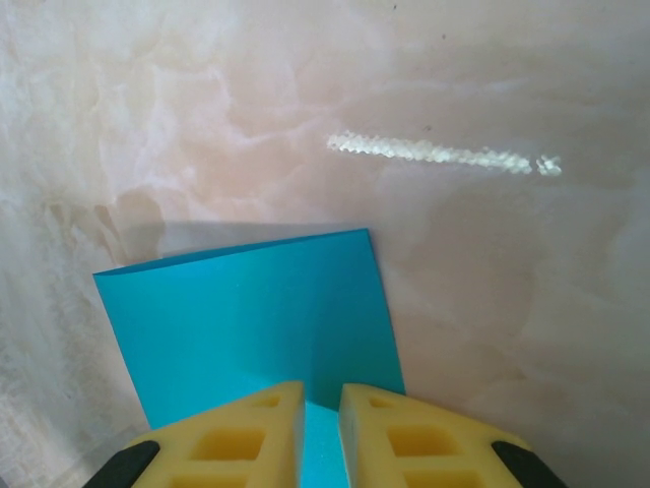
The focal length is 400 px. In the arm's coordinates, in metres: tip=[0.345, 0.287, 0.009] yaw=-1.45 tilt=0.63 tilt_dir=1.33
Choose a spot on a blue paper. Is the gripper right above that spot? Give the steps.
Blue paper: at (215, 325)
Where the gripper would land: (329, 397)
Error right in the picture ~ -0.036 m
Error up in the picture ~ 0.009 m
Picture right, in the arm's axes = (cos(yaw), sin(yaw)) = (cos(-1.45), sin(-1.45)) = (0.121, -0.993)
Picture up, in the arm's axes = (-sin(yaw), cos(yaw)) = (0.993, 0.121)
Move = error right * picture right + error up * picture up = -0.036 * (0.121, -0.993) + 0.009 * (0.993, 0.121) = (0.005, 0.037) m
Goal = tip + move = (0.345, 0.287) + (0.005, 0.037) = (0.350, 0.324) m
Length of the move = sqrt(0.005**2 + 0.037**2) = 0.037 m
Lined up (within 0.02 m)? 0.037 >= 0.02, so no
